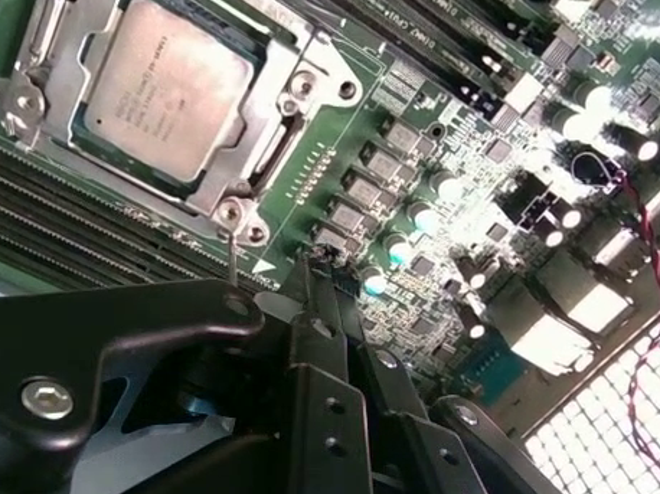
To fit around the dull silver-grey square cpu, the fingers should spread 44mm.
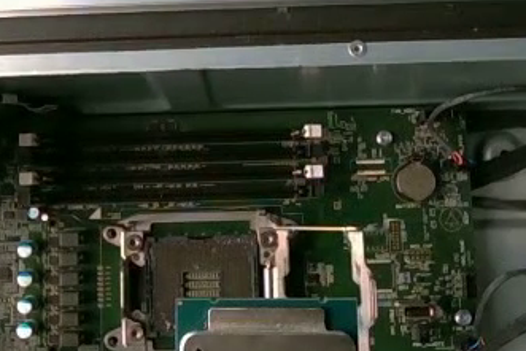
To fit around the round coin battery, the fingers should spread 20mm.
